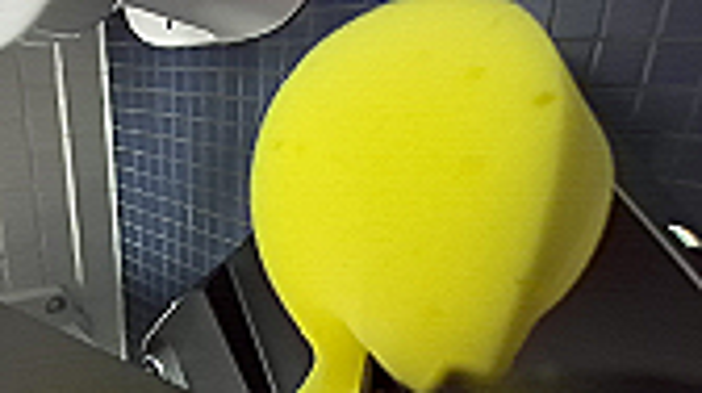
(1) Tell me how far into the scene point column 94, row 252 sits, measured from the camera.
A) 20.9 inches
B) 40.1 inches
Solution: B
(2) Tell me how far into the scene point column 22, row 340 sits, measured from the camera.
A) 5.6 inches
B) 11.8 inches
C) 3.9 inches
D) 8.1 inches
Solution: D
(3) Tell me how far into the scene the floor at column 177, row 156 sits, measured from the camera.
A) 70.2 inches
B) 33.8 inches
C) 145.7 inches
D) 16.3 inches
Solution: B
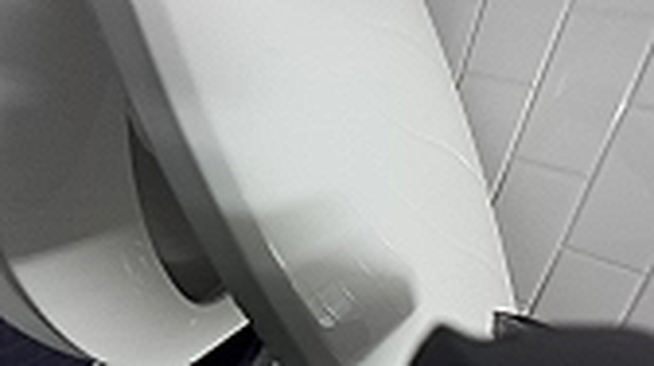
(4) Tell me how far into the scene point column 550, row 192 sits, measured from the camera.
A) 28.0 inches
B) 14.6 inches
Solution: B
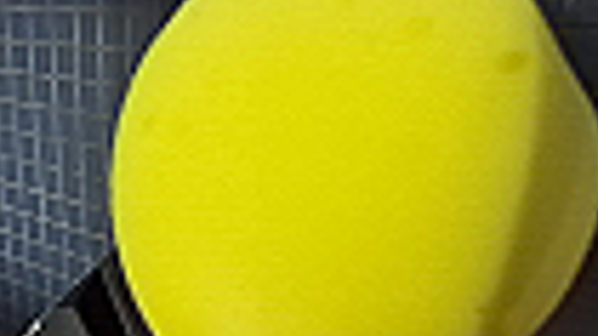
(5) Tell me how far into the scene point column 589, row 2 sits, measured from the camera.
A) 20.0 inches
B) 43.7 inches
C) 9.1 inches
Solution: A
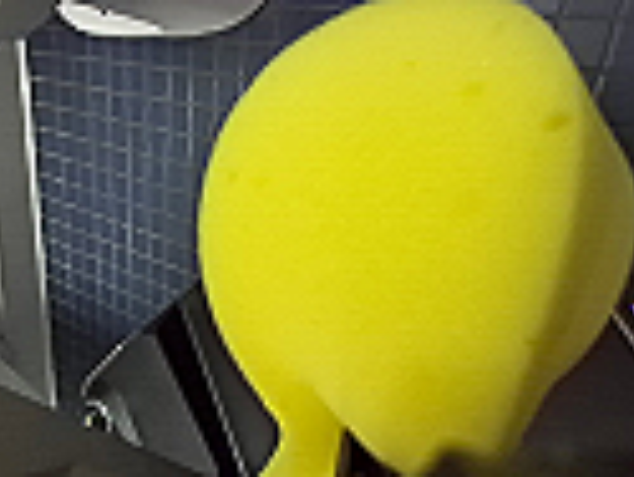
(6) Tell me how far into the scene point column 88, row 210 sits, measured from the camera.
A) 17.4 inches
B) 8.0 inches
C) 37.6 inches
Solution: C
